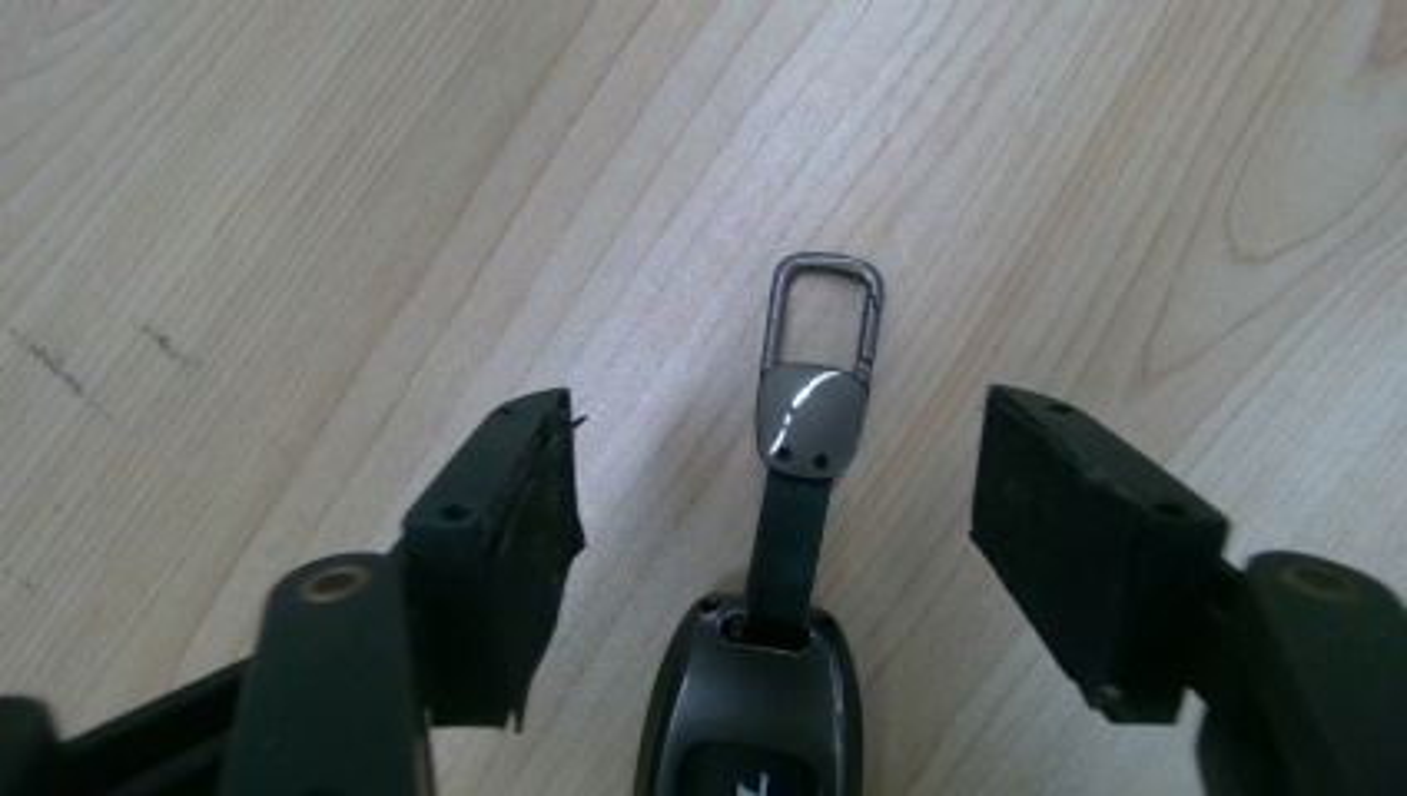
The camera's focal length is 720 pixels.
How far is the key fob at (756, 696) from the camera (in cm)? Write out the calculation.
Physical size ≈ 3.7 cm
Edges: (652, 696), (857, 696)
Size in pixels = 857 - 652 = 205 px
Depth = focal length * physical size / size in pixels = 720 * 3.7 / 205 = 13.0 cm
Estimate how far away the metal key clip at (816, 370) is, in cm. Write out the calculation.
Physical size ≈ 4.2 cm
Edges: (804, 474), (831, 257)
Size in pixels = sqrt((831 - 804)^2 + (474 - 257)^2) = 219 px
Depth = focal length * physical size / size in pixels = 720 * 4.2 / 219 = 13.8 cm
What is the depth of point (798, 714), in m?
0.127
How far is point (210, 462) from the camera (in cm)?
15.6
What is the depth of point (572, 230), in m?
0.147
